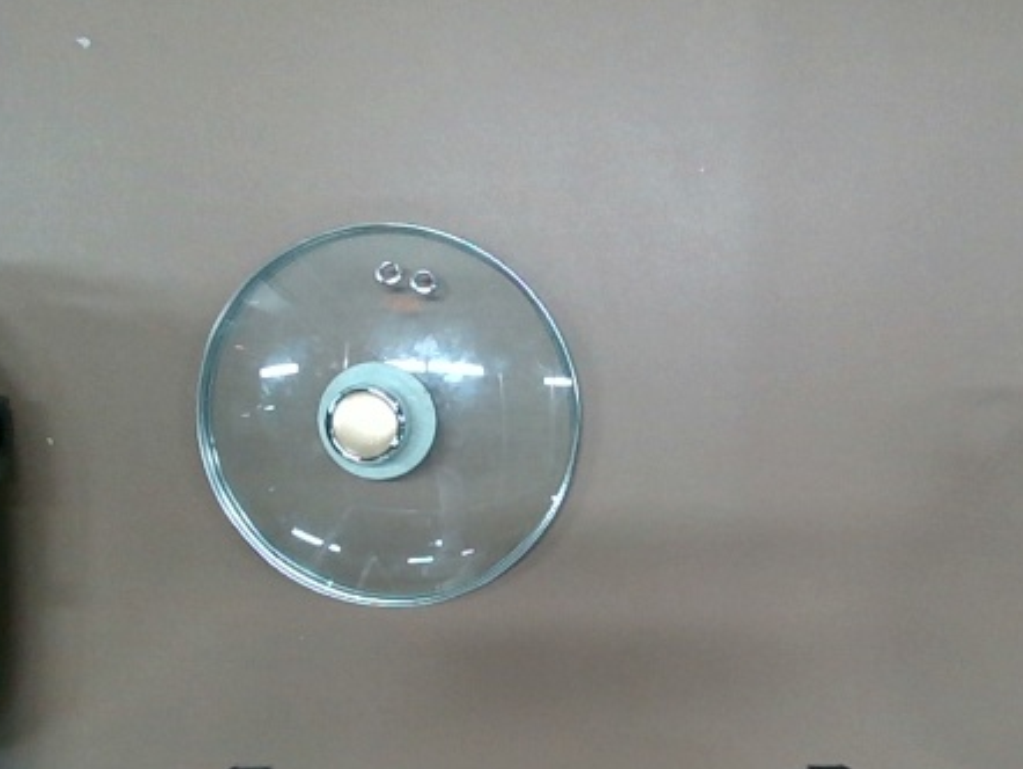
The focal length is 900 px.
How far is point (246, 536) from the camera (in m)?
0.56
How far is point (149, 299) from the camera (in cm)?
54.8
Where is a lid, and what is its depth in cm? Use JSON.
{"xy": [389, 401], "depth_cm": 50.5}
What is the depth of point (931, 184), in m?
0.54
